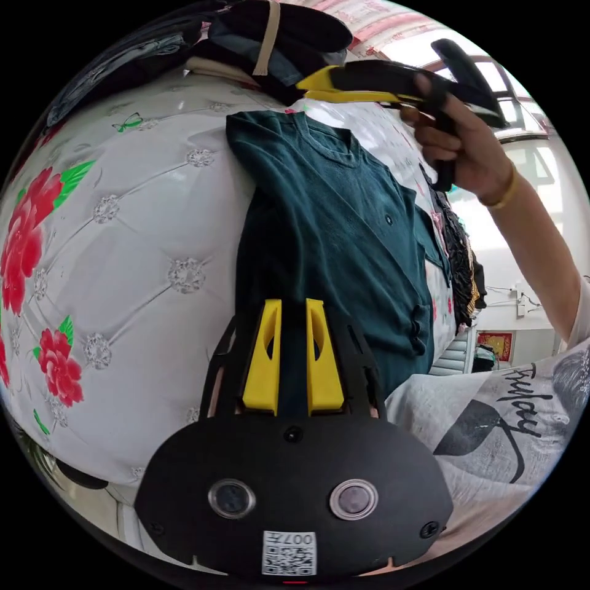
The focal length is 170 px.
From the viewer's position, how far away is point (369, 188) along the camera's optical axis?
0.366 meters

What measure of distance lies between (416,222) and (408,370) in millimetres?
528

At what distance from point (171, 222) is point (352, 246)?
283mm

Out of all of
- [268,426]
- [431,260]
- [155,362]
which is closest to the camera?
[268,426]

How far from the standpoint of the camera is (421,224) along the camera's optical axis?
1.818 ft

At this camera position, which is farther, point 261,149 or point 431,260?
point 431,260

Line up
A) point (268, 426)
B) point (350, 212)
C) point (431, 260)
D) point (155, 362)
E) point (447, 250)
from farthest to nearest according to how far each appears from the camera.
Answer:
point (447, 250), point (431, 260), point (350, 212), point (155, 362), point (268, 426)

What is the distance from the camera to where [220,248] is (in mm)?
194

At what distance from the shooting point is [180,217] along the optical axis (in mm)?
168

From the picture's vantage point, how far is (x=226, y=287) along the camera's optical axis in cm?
19.5

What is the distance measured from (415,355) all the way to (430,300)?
20.9 cm

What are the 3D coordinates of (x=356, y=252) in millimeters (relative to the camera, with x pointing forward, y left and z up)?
(297, -108, 86)

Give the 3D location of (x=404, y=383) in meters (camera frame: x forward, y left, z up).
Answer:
(0.354, -0.268, -0.209)

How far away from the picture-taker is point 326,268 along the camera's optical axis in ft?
0.822

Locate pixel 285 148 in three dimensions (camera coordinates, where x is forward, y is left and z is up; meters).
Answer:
(0.243, 0.022, 0.276)

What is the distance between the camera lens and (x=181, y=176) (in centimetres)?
16.5

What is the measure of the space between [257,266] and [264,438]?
0.593ft

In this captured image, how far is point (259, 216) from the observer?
20.1 cm

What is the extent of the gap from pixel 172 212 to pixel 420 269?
24.36 inches

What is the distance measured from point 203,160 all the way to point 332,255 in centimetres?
25.0

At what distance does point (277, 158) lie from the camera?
0.730 ft

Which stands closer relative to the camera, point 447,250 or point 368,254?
point 368,254

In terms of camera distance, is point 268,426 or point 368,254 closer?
point 268,426
